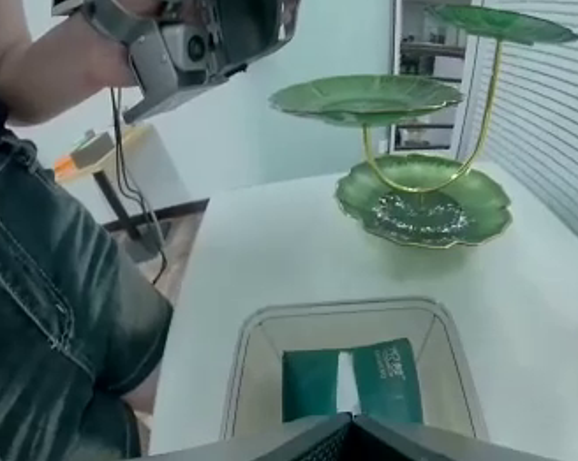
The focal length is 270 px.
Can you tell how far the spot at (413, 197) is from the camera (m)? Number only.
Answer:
0.393
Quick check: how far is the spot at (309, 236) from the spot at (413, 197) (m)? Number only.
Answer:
0.177
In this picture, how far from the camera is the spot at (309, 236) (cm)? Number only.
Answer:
38.1
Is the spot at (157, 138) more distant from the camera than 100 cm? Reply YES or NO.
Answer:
YES
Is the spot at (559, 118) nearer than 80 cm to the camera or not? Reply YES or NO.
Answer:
YES
